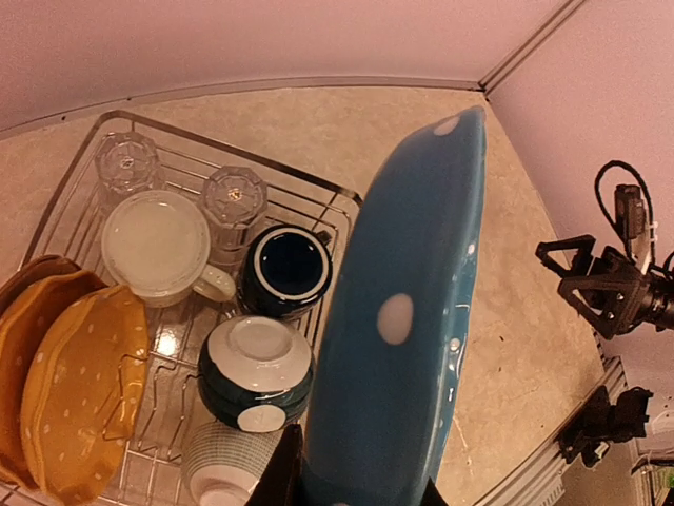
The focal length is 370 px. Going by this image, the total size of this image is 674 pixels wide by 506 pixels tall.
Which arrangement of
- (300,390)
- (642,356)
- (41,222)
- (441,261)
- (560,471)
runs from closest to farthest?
(441,261) → (300,390) → (41,222) → (560,471) → (642,356)

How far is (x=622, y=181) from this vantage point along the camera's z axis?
1.945 feet

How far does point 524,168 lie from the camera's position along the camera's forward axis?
805 millimetres

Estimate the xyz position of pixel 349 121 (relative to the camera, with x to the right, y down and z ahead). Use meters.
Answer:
(0.018, -0.213, 0.576)

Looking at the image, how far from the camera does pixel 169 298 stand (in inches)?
11.83

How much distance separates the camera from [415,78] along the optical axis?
2.306 feet

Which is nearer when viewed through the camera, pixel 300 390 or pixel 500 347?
pixel 300 390

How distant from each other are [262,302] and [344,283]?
0.277 m

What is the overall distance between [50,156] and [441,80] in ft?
2.464

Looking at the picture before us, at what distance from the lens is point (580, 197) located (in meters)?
0.692

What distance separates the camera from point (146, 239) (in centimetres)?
29.4

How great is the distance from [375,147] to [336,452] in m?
0.561

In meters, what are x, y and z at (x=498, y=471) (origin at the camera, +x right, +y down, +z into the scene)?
(0.247, 0.335, 0.468)

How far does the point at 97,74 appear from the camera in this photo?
38.7 centimetres

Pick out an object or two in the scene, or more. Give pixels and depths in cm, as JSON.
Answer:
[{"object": "cream mug", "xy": [158, 242], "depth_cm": 29.8}, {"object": "blue plate", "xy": [405, 316], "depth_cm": 5.9}]

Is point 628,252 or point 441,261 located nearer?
point 441,261

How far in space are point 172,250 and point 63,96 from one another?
0.334m

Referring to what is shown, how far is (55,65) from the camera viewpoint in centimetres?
33.2
